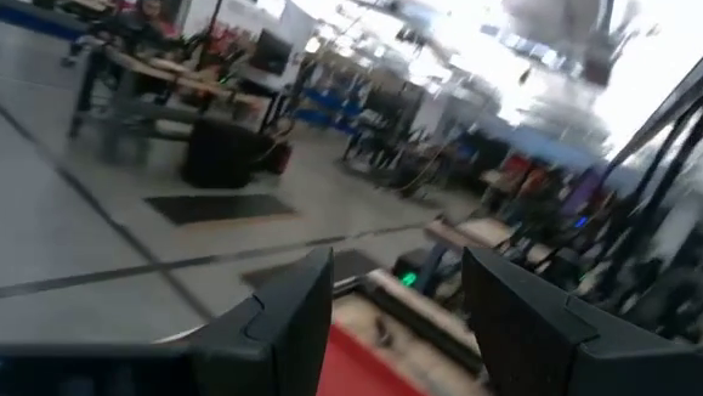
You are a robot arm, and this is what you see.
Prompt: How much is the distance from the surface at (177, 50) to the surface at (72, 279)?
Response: Around 2.30 m.

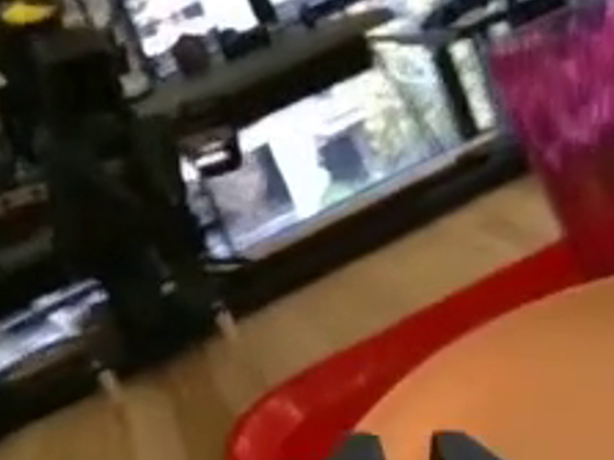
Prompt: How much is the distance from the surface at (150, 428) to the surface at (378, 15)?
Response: Around 0.73 m.

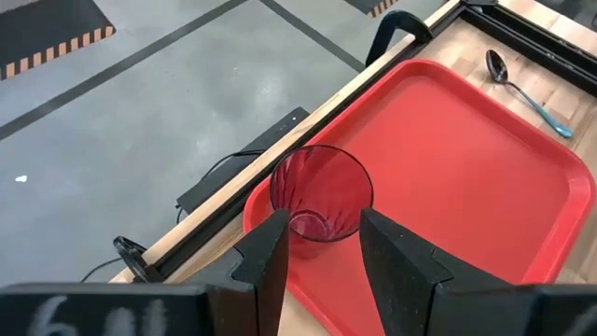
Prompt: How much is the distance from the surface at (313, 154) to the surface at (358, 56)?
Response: Around 1.67 m.

